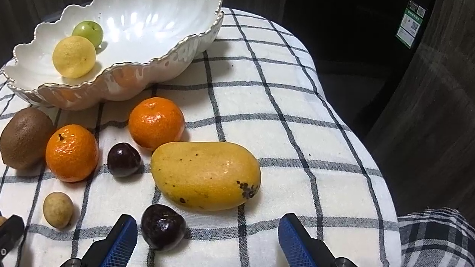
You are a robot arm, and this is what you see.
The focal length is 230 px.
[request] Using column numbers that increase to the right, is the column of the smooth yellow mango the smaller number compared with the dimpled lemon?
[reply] No.
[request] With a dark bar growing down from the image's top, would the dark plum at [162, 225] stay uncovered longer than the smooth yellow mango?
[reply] Yes.
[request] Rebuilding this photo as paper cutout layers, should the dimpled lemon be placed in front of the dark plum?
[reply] No.
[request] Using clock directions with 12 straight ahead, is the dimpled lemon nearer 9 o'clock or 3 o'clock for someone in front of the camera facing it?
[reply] 3 o'clock.
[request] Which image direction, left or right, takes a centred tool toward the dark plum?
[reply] Left.
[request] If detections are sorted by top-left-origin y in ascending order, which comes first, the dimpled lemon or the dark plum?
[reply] The dimpled lemon.
